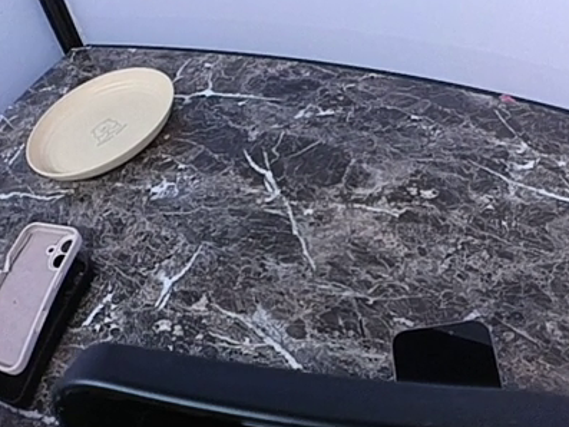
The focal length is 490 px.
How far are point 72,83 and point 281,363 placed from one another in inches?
22.28

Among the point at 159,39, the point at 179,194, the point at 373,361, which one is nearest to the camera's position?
the point at 373,361

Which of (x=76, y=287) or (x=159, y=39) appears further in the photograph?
(x=159, y=39)

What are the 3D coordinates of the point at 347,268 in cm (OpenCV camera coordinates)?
(5.1, 4.5, 39.3)

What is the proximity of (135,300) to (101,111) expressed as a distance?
1.014 feet

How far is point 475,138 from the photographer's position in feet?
1.536

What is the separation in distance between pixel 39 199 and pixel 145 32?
1.132 feet

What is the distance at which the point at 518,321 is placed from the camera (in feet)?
1.098

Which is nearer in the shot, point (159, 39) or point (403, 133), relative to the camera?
point (403, 133)

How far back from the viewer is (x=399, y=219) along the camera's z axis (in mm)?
417

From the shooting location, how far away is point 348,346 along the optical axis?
0.349m

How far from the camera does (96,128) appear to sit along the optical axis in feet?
1.925

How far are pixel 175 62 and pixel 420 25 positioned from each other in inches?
13.43

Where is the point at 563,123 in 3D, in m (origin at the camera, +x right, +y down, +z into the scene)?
(0.298, -0.101, 0.464)

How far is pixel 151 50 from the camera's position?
70.5 cm

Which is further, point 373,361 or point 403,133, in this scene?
point 403,133

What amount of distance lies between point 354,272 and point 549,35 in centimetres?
33.4

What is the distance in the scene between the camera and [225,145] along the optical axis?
521 millimetres

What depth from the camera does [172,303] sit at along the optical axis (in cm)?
40.1

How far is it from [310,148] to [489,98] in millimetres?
212

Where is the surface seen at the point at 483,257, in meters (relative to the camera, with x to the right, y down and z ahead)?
(0.162, 0.035, 0.378)

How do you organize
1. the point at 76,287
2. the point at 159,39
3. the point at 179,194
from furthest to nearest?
the point at 159,39 > the point at 179,194 > the point at 76,287

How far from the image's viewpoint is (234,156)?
1.666ft
